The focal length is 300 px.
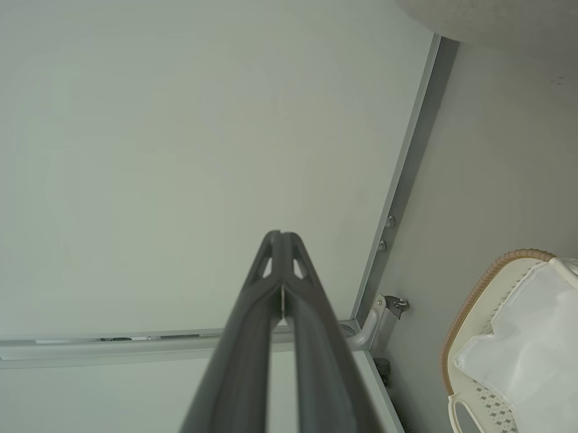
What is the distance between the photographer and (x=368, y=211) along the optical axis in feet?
2.73

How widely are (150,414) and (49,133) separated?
706 millimetres

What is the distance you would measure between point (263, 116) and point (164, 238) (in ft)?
1.34

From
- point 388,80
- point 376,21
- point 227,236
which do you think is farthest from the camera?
point 227,236

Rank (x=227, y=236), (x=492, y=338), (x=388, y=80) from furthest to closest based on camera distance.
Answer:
1. (x=227, y=236)
2. (x=388, y=80)
3. (x=492, y=338)

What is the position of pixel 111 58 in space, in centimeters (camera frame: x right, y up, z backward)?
(-34.6, 30.8, -54.7)

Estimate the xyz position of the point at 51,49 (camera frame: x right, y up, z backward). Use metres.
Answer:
(-0.450, 0.318, -0.518)

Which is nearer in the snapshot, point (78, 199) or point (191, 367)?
point (78, 199)

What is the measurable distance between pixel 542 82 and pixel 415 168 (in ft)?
1.17

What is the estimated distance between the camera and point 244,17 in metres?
0.55

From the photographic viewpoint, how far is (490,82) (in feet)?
1.91

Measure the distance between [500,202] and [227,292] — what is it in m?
0.72

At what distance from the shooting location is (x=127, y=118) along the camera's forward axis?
0.60 m

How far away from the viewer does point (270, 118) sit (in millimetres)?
657

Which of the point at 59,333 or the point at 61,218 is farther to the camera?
the point at 59,333

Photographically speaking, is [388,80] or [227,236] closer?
[388,80]

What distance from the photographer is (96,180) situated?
65.5 centimetres

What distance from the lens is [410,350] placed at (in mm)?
836

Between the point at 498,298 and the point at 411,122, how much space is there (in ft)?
1.45

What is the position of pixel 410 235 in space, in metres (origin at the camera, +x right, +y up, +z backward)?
(0.336, -0.053, -0.842)

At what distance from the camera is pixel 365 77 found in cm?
64.6

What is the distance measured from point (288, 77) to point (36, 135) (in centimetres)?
55.0

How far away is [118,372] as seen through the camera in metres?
0.79
